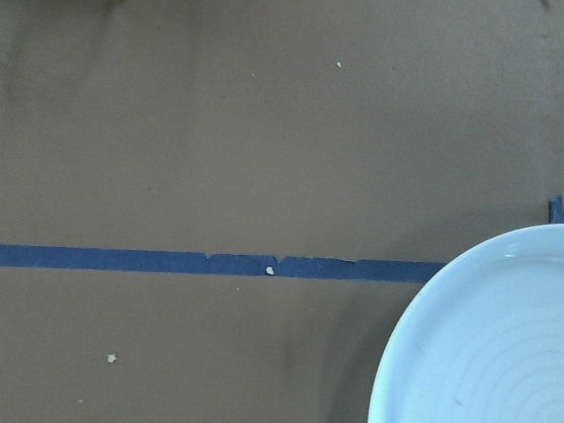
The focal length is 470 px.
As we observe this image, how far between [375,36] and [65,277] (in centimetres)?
19.0

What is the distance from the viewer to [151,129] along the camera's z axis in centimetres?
22.3

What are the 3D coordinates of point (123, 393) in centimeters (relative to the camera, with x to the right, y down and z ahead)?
(-6.7, 7.7, 19.6)

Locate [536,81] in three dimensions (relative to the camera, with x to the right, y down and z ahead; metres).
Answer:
(0.131, -0.067, 0.248)

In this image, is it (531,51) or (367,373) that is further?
(531,51)

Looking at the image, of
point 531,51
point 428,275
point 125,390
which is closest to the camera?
point 125,390

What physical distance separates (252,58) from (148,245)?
4.16 inches

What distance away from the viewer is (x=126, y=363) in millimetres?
198

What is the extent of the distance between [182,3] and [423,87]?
0.129 meters

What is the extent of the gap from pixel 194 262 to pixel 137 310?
0.032 m

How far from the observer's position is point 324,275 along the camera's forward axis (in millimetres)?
215

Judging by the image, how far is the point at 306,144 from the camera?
0.749 ft

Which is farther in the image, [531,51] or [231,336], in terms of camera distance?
[531,51]

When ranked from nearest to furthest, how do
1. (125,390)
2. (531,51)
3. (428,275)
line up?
1. (125,390)
2. (428,275)
3. (531,51)

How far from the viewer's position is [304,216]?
0.220 m

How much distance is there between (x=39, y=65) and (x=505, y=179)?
0.233 m

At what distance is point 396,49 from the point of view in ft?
0.803

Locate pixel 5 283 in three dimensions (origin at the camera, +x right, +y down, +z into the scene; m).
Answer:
(-0.121, 0.032, 0.201)

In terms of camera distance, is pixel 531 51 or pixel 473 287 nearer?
pixel 473 287

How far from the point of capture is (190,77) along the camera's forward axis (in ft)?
0.756

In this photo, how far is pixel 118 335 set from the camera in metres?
0.201

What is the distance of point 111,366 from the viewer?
19.8cm

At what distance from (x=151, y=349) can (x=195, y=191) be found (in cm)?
7.3
